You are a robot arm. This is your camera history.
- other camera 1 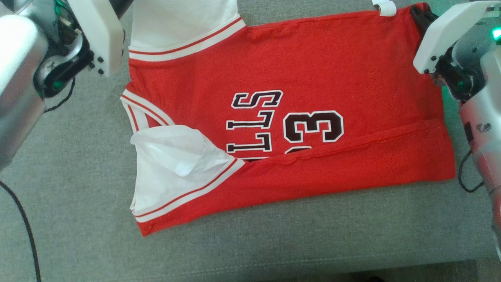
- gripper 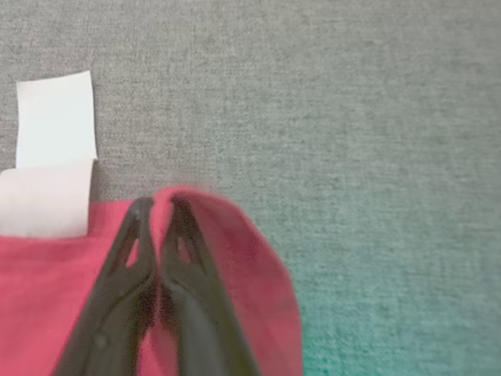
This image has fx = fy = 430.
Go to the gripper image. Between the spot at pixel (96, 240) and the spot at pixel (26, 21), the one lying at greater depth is the spot at pixel (26, 21).
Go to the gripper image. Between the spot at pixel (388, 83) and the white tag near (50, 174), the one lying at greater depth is the spot at pixel (388, 83).
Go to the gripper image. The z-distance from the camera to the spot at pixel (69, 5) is 154 millimetres.
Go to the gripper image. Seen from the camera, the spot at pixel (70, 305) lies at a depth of 110 millimetres.
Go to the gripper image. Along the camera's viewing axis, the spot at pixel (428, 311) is 119 millimetres out.
